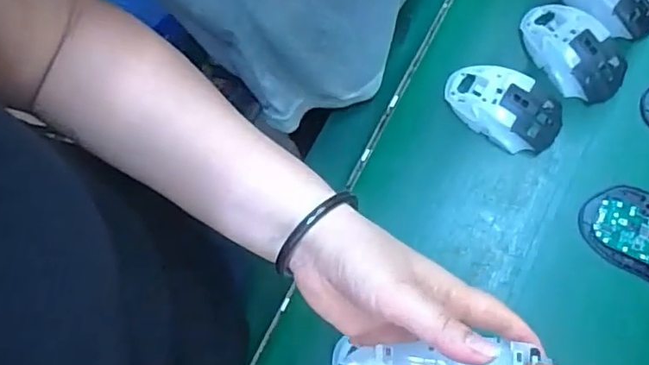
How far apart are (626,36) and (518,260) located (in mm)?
253

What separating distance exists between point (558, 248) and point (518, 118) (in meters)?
0.13

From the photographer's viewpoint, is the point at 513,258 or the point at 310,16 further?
the point at 513,258

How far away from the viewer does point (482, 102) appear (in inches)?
20.26

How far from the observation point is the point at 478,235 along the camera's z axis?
0.51 m

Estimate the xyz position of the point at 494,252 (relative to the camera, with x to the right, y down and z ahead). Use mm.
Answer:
(159, 66, 507)

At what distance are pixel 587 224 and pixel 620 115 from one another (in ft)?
0.39

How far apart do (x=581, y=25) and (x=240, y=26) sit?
1.052 ft

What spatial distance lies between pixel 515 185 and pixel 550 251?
0.231 feet

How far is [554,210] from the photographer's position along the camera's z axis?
50.4 cm

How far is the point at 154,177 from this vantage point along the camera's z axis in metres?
0.33

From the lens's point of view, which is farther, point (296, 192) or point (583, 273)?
point (583, 273)

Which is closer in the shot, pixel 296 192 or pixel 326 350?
pixel 296 192

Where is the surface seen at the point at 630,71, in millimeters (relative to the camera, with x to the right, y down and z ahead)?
(302, -110, 514)

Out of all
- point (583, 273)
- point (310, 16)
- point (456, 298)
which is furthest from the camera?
point (583, 273)

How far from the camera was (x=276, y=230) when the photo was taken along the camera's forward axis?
12.49 inches

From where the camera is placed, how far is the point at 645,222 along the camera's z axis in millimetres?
481

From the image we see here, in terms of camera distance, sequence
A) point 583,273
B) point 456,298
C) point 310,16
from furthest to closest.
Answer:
point 583,273, point 310,16, point 456,298

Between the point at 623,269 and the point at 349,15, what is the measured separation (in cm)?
33.4

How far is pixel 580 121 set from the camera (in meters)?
0.52

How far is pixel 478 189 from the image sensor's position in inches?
20.73

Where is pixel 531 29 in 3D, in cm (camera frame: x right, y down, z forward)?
(20.6, -15.3, 53.4)

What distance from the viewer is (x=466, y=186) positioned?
532mm
